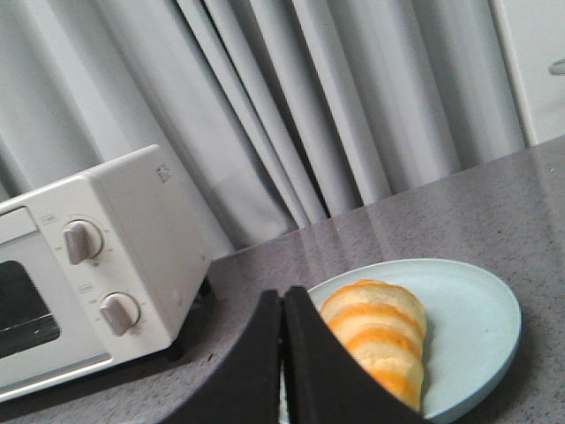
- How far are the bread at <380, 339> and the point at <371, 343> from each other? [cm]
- about 0.6 cm
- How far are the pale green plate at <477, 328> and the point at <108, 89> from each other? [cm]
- about 58.8 cm
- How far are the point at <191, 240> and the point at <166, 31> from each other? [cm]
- about 33.6 cm
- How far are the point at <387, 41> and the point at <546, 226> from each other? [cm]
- about 36.3 cm
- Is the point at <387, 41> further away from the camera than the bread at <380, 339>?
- yes
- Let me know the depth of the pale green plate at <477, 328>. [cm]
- about 31.4 cm
